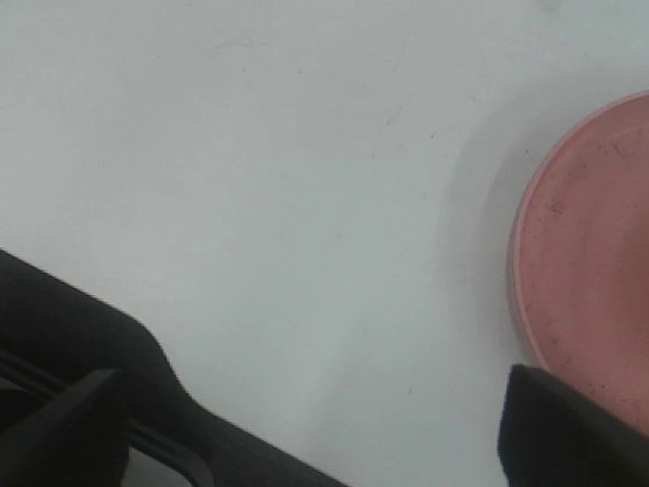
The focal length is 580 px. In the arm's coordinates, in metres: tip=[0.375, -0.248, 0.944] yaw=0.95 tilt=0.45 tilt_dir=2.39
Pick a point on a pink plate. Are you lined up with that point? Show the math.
Pink plate: at (603, 221)
Going straight down, the gripper lands at: (285, 347)
Gap right in the image ~ 0.174 m
Gap up in the image ~ 0.068 m
Image right, in the arm's axes = (cos(yaw), sin(yaw)) = (cos(0.95), sin(0.95)) = (0.582, 0.813)
Image up, in the arm's axes = (-sin(yaw), cos(yaw)) = (-0.813, 0.582)
Move = gap right * image right + gap up * image up = 0.174 * (0.582, 0.813) + 0.068 * (-0.813, 0.582) = (0.046, 0.181) m
Goal = tip + move = (0.375, -0.248) + (0.046, 0.181) = (0.421, -0.067) m
Length of the move = sqrt(0.046**2 + 0.181**2) = 0.187 m
Lined up (within 0.02 m)? 0.187 >= 0.02, so no
